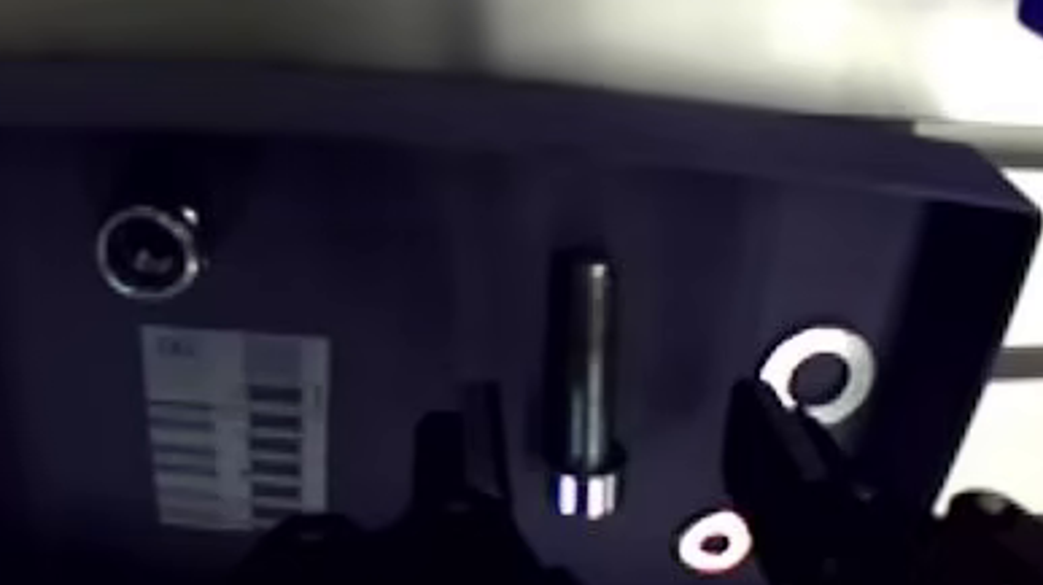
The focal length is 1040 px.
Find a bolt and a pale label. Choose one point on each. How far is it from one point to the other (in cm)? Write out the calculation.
Bolt: pixel (583, 370), depth ≈ 18.1 cm
Pale label: pixel (233, 429), depth ≈ 20.1 cm
Gap in the image plane ≈ 6.7 cm
Depth gap = 20.1 - 18.1 = 2.0 cm
Total distance = sqrt(gap in the image plane^2 + depth gap^2) = sqrt(6.7^2 + 2.0^2) = 7.0 cm
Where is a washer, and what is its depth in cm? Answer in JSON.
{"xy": [817, 373], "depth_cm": 19.2}
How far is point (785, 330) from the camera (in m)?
0.188
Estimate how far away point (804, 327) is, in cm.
18.7
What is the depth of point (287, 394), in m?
0.196
